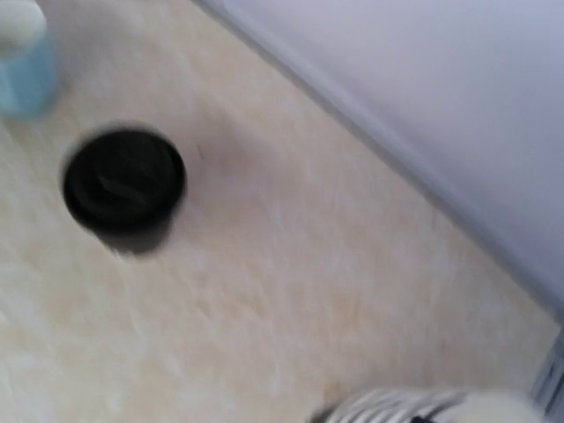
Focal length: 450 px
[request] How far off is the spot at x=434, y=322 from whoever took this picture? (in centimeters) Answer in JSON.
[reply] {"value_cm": 43.5}
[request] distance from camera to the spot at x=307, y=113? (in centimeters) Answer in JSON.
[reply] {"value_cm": 50.4}
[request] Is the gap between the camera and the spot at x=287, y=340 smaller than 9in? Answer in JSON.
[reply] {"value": false}
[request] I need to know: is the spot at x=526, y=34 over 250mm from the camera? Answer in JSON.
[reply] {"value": true}
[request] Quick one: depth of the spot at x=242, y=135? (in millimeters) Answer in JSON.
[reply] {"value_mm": 474}
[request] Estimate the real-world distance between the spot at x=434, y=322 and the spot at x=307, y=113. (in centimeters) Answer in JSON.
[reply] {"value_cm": 26.6}
